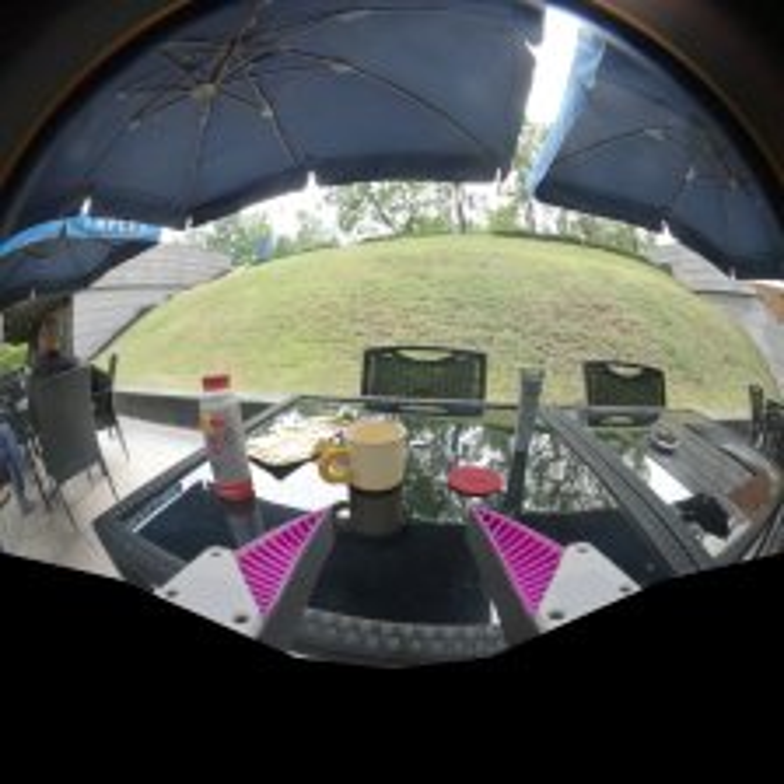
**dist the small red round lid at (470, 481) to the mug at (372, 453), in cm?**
About 16.7 centimetres

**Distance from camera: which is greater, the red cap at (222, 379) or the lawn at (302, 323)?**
The lawn

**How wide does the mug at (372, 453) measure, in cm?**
About 11.0 centimetres

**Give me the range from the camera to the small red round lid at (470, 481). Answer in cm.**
About 45.2 centimetres

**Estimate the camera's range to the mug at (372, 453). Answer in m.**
About 0.401 metres

